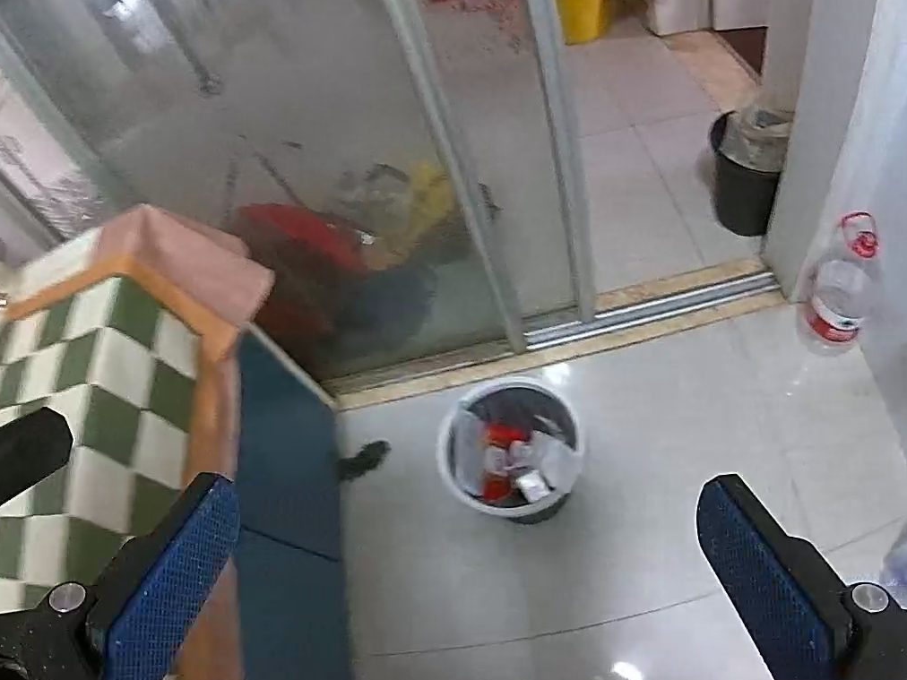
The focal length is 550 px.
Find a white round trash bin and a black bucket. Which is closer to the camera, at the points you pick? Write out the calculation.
White round trash bin: pixel (527, 405), depth ≈ 101.6 cm
Black bucket: pixel (741, 190), depth ≈ 121.2 cm
Compare the depths: 101.6 < 121.2
Closer: white round trash bin
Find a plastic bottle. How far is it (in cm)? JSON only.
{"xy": [846, 279], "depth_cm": 98.0}
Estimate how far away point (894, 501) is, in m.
0.901
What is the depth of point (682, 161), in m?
1.544
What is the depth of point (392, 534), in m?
1.123
